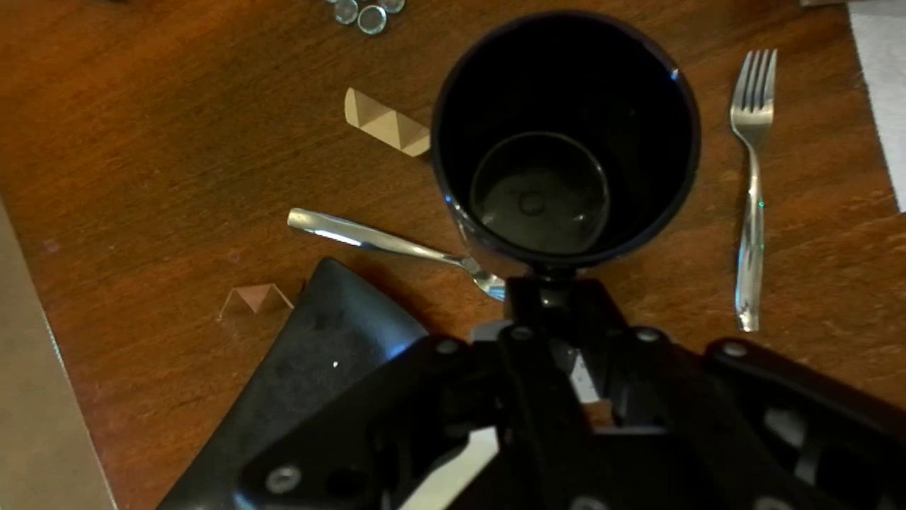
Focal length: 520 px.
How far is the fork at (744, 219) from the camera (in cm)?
33.2
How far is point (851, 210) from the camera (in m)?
0.33
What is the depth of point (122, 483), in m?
0.44
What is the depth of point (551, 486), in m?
0.07
